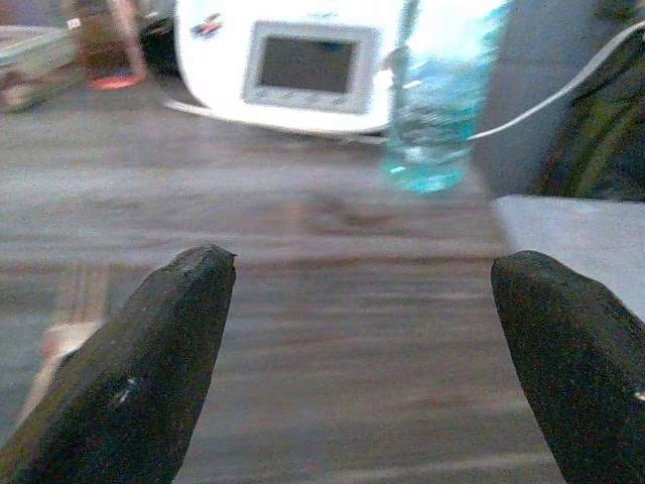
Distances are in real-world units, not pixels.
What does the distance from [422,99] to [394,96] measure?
0.029 meters

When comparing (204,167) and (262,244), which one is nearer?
(262,244)

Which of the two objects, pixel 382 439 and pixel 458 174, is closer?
pixel 382 439

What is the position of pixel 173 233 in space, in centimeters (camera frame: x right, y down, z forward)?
(-10.3, -0.2, 28.5)

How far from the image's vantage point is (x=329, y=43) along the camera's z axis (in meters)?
0.387

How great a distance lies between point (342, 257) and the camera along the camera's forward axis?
268mm

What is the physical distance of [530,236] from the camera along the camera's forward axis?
0.962 feet

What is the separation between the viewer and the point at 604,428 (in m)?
0.061

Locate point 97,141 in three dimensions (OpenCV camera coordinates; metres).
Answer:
(-0.223, -0.094, 0.404)

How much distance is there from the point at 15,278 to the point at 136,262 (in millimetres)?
68

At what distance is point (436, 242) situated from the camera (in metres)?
0.283

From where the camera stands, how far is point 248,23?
0.403 m

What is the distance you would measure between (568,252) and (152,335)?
0.962 feet

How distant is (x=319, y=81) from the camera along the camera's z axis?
0.384 metres

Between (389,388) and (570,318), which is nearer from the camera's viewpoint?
(570,318)

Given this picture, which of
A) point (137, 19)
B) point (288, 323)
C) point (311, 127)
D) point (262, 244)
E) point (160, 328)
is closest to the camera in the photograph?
point (160, 328)

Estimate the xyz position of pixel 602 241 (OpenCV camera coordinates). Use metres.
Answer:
(0.203, 0.004, 0.293)

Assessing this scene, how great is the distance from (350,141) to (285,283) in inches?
8.32

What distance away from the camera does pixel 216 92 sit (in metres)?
0.401

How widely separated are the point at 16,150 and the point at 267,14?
0.273 m

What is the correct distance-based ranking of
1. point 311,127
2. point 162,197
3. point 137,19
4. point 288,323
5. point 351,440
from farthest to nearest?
point 137,19
point 311,127
point 162,197
point 288,323
point 351,440

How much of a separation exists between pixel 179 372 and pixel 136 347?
0.011 m

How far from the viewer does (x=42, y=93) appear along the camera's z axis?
47.1 cm
